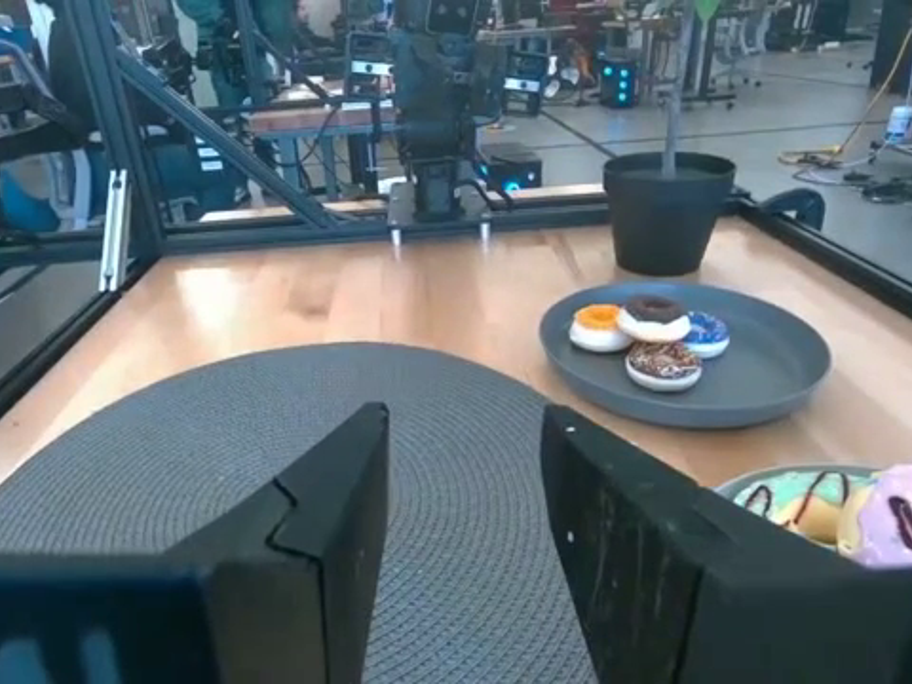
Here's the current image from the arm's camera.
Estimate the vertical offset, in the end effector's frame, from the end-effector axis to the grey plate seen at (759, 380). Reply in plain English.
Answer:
Shift 0.115 meters down.
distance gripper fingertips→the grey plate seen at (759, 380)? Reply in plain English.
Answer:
0.381 meters, roughly.
